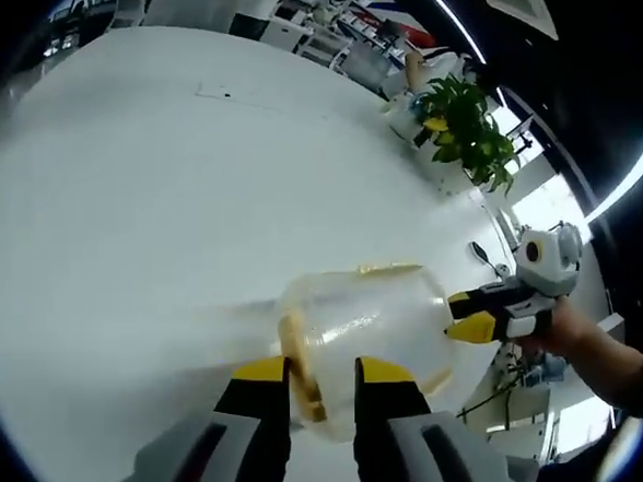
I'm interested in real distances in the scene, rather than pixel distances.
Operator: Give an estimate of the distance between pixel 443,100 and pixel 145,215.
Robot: ~69.3cm
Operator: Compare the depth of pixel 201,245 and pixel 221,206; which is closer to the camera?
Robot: Pixel 201,245
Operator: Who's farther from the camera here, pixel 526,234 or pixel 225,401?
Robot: Pixel 526,234
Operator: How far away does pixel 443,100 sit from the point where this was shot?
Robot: ~48.8cm
